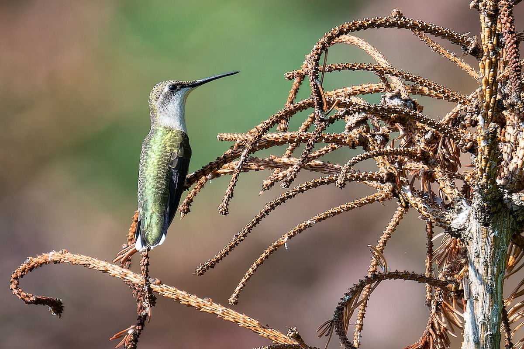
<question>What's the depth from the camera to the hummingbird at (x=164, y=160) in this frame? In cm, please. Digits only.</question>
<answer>29.2</answer>
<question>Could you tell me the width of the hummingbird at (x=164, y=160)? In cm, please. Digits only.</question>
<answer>1.8</answer>
